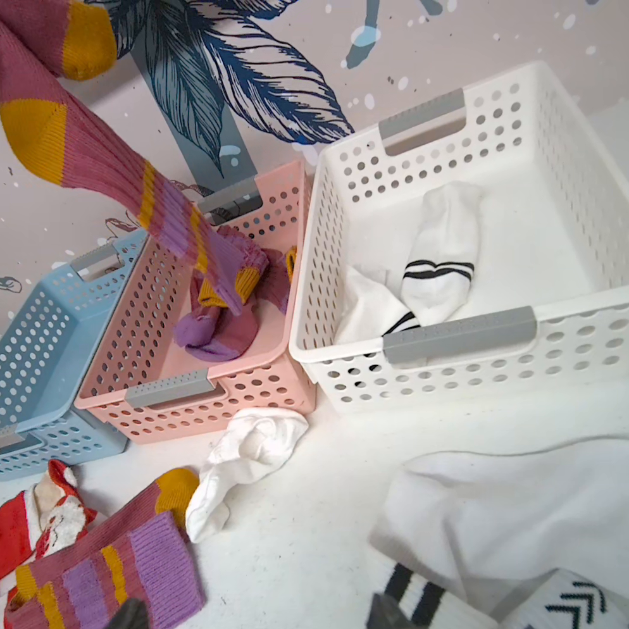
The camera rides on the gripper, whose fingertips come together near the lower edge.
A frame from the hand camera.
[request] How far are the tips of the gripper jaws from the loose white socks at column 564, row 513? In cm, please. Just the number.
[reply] 21.5
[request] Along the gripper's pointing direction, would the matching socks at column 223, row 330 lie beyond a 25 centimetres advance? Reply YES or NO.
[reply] YES.
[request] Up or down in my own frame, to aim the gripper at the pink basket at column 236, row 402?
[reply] down
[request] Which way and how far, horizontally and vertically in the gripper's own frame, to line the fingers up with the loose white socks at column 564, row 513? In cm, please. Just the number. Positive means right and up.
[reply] [16.6, -7.7]
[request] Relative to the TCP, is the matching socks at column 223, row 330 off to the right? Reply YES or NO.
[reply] NO.
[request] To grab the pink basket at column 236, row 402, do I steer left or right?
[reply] left
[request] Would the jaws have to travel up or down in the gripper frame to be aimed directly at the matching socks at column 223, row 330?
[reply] down
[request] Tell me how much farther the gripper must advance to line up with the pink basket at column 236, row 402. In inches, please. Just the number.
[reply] 9.8
